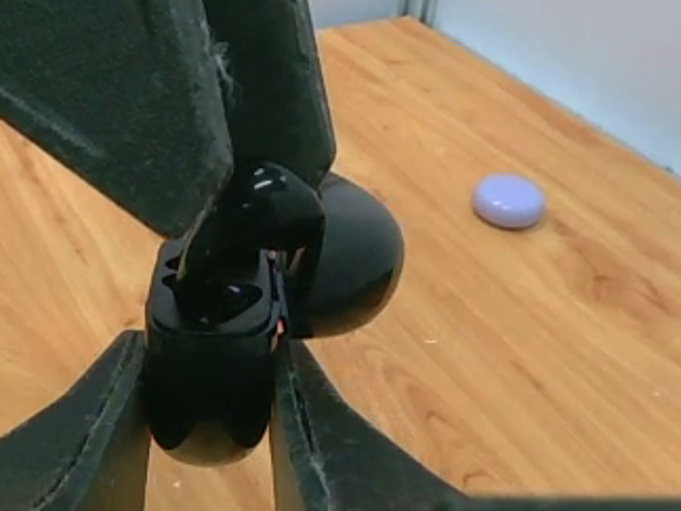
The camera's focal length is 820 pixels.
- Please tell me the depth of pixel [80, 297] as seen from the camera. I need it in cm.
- ~47.5 cm
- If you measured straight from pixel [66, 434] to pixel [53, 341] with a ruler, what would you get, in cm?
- ~37.3 cm
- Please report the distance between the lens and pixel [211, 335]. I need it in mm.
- ~114 mm
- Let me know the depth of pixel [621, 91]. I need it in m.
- ~0.735 m
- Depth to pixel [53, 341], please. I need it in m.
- ~0.443 m
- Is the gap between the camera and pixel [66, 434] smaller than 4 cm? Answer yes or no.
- no
